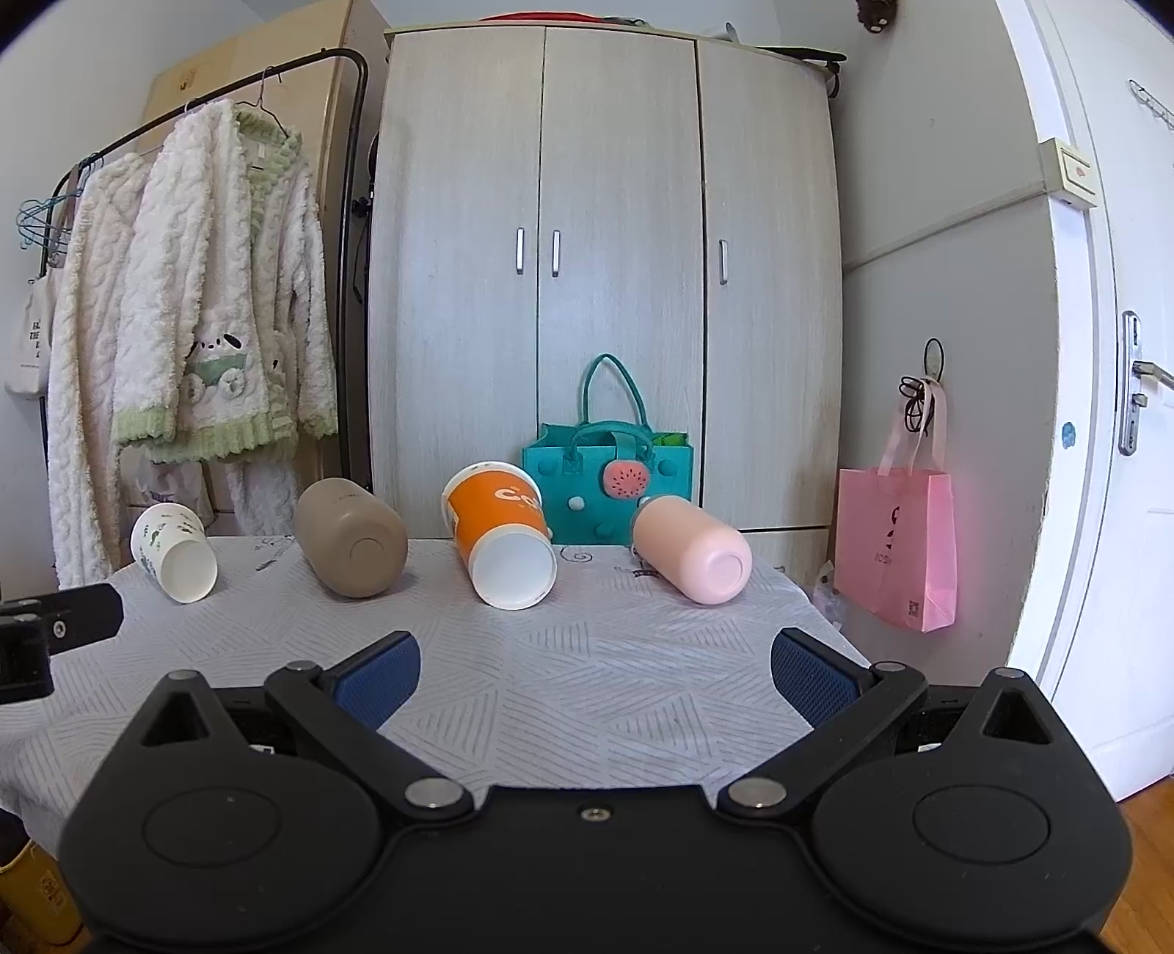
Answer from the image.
[request] Which side of the image centre is crowded by the pink paper bag seen at x=894, y=525, right or left?
[reply] right
[request] If the aim is to nudge the tan bottle seen at x=352, y=538 so it ends up further from the pink bottle seen at x=690, y=548, should the gripper contact the tan bottle seen at x=352, y=538 on its left or right side from the camera's perspective?
[reply] right
[request] If you tore the picture into two strips with a vertical tear separating the pink bottle seen at x=690, y=548 from the orange paper cup, which strip would the orange paper cup be on, the left or right strip?
[reply] left
